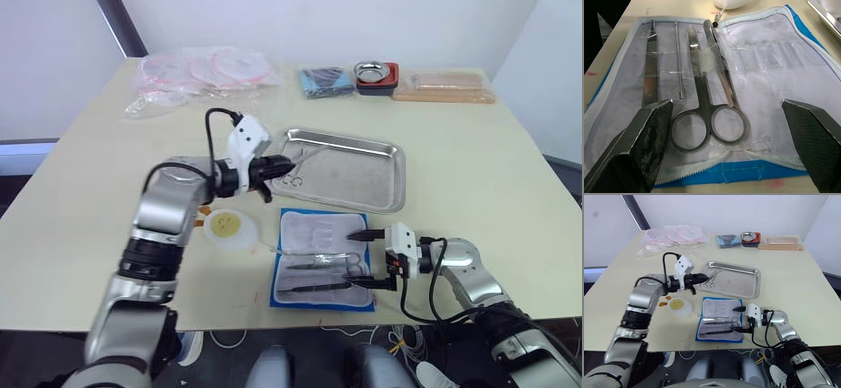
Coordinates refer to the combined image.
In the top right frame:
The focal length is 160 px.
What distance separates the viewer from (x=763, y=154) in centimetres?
8.3

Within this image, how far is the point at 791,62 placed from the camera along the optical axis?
0.394 feet

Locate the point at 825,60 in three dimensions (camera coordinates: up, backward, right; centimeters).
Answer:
(2.7, -11.9, 8.6)

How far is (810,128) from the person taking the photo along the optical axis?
0.07 meters

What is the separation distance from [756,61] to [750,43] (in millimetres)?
24

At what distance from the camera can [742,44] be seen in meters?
0.14

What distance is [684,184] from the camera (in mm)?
75

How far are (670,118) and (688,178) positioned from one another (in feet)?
0.12

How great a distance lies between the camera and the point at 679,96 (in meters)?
0.11

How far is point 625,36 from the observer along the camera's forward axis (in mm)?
150

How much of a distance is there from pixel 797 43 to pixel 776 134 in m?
0.09

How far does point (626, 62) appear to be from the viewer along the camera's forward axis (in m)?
0.12

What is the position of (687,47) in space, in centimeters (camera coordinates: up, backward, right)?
(4.0, -13.4, -2.2)

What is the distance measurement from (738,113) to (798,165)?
0.04 m

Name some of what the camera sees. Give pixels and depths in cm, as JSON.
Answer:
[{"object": "thin probe", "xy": [679, 60], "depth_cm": 12.4}]

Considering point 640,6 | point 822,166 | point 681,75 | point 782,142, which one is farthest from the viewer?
point 640,6

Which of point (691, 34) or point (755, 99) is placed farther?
point (691, 34)

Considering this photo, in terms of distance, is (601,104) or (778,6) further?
(778,6)
